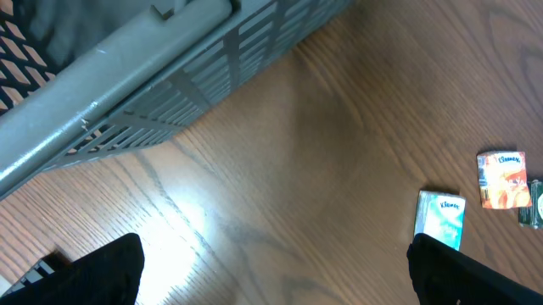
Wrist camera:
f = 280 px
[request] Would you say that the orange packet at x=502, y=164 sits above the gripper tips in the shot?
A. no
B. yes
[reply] B
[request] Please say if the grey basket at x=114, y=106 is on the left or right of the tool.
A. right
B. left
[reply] B
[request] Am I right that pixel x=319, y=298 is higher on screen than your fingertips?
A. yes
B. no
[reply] B
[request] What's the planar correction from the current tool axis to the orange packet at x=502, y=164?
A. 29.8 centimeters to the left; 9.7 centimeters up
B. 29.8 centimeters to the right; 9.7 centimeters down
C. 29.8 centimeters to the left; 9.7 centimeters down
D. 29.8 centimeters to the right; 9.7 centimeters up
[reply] B
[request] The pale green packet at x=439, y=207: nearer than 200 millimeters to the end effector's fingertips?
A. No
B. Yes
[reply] A
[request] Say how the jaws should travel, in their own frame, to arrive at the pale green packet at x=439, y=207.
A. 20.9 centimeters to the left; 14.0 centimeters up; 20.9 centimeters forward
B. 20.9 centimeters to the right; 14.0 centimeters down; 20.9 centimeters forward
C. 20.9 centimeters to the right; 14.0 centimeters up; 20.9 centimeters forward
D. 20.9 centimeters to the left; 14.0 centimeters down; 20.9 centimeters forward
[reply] B
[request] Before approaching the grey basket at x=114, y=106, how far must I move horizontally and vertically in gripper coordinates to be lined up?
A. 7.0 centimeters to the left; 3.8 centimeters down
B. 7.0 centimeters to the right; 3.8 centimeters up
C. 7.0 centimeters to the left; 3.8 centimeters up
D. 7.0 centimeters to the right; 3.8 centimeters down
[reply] C
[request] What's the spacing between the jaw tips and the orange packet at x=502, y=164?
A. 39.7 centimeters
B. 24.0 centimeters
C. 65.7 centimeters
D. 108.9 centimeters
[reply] A
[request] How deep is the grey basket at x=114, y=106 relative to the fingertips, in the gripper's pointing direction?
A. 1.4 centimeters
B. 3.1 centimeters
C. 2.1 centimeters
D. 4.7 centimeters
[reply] D
